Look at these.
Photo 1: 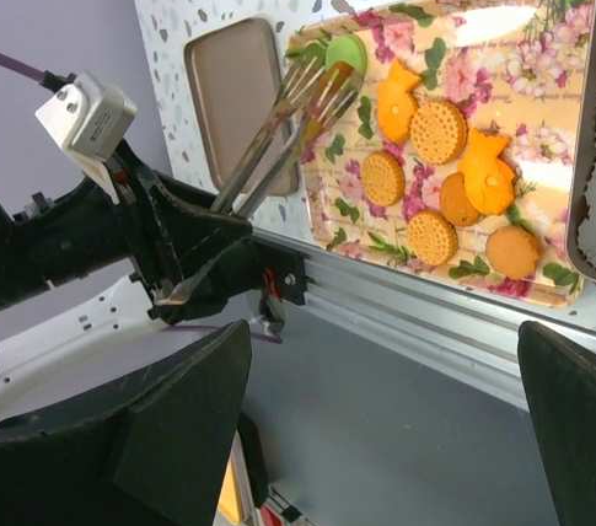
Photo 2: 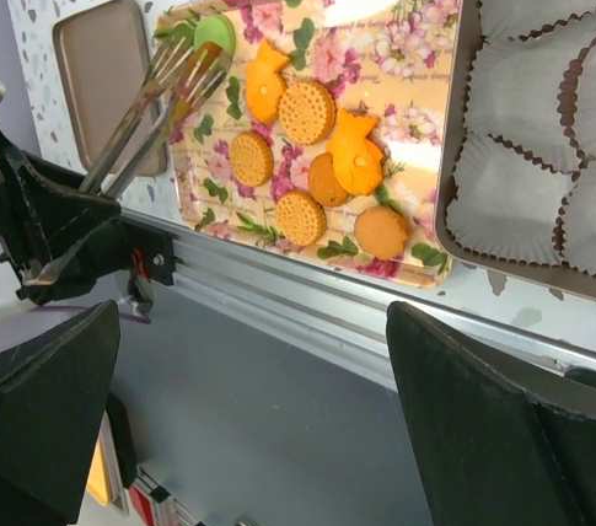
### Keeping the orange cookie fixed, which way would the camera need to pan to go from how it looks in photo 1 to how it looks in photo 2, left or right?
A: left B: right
B

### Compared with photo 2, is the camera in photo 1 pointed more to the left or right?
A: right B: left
B

